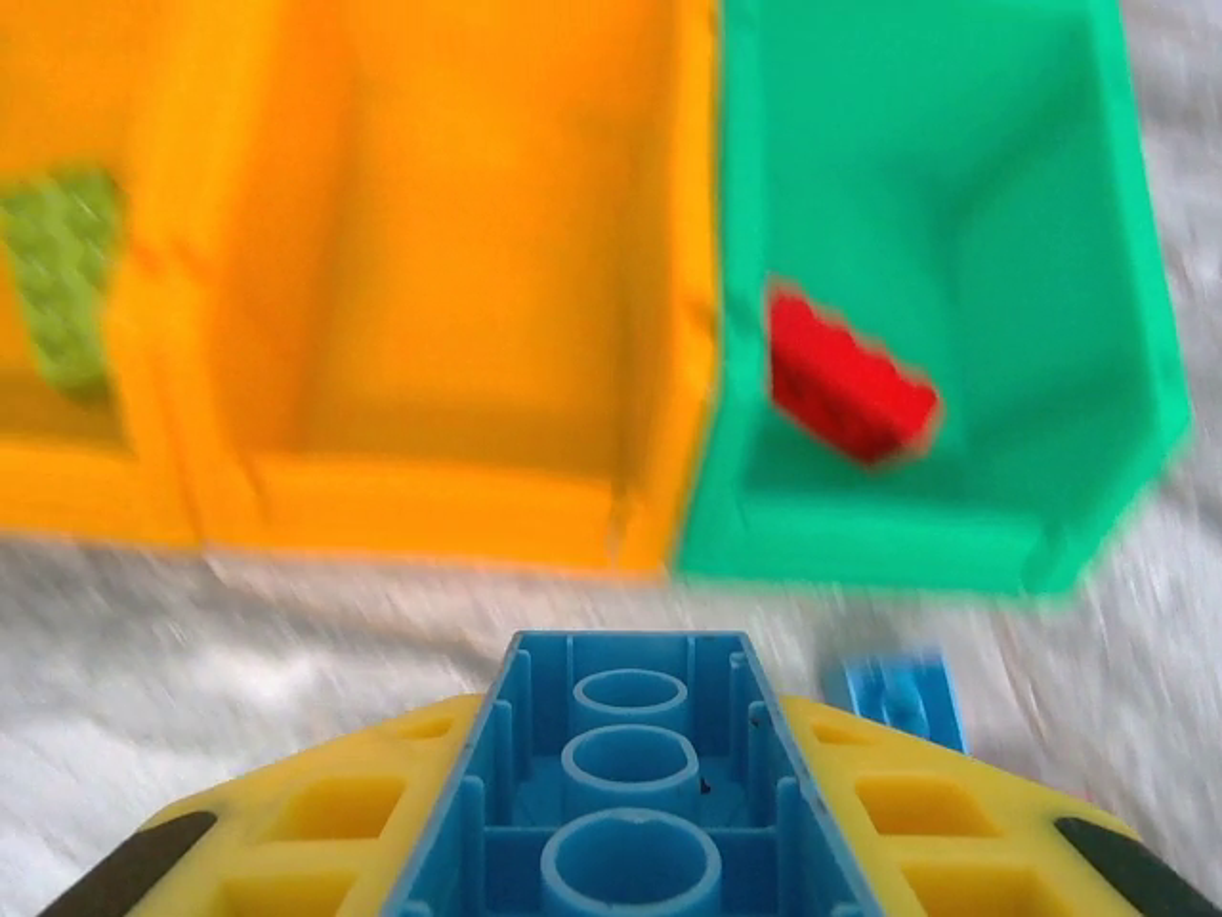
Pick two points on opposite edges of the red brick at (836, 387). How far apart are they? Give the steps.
Actual size ≈ 3.3 cm
Opposite edges: (808, 431), (865, 345)
Apparent size = √((865 − 808)² + (431 − 345)²) = 103 px
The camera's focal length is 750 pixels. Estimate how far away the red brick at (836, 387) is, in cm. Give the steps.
Depth = focal length × actual size / apparent size = 750 × 3.3 / 103 = 24.0 cm
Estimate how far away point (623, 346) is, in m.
0.245
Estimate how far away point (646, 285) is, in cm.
21.3
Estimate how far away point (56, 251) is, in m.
0.213
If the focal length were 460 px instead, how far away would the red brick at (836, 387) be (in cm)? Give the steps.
Depth = focal length × actual size / apparent size = 460 × 3.3 / 103 = 14.7 cm
